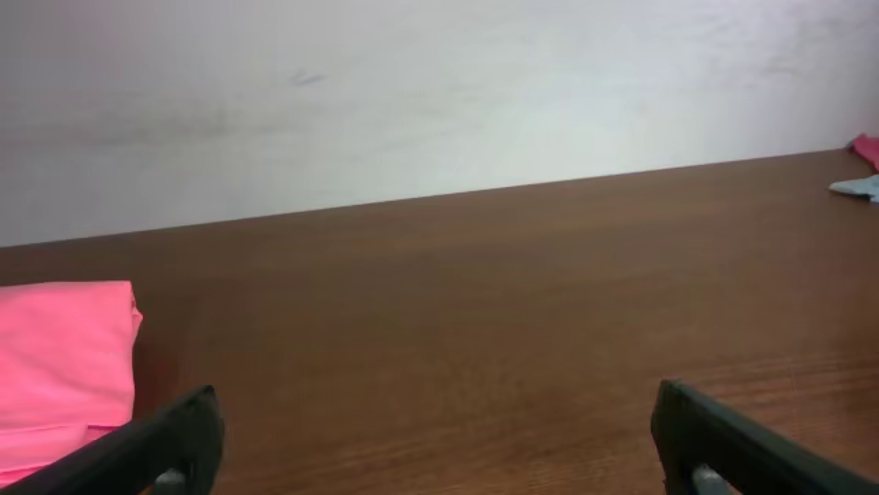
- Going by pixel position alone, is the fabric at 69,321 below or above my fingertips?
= above
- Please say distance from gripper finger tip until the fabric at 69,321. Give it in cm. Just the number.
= 35
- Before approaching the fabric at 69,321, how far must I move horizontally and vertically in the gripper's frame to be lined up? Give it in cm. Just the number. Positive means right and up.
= -27, -12
